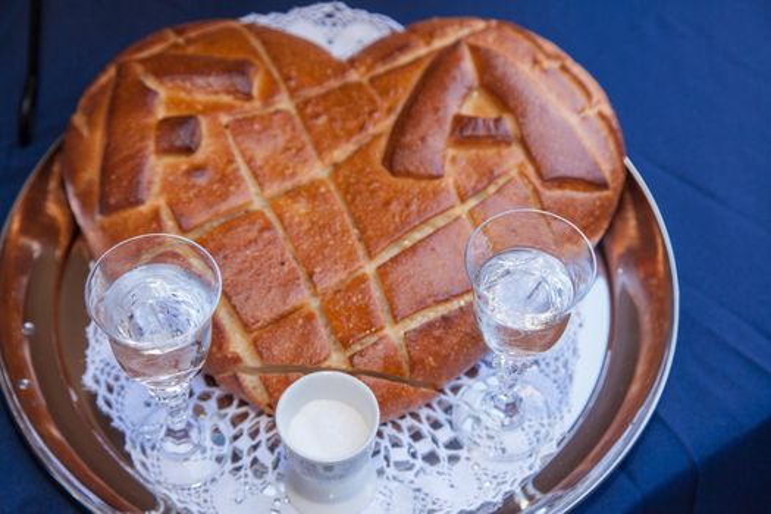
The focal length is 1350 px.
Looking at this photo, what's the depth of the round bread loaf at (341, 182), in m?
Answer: I'd estimate 0.725 m.
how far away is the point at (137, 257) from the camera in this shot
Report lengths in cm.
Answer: 65.9 cm.
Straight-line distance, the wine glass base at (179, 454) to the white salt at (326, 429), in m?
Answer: 0.083 m
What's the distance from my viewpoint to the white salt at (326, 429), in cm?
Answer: Estimated at 64.0 cm.
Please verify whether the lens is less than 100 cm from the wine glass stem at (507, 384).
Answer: yes
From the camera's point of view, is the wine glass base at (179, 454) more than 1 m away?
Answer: no
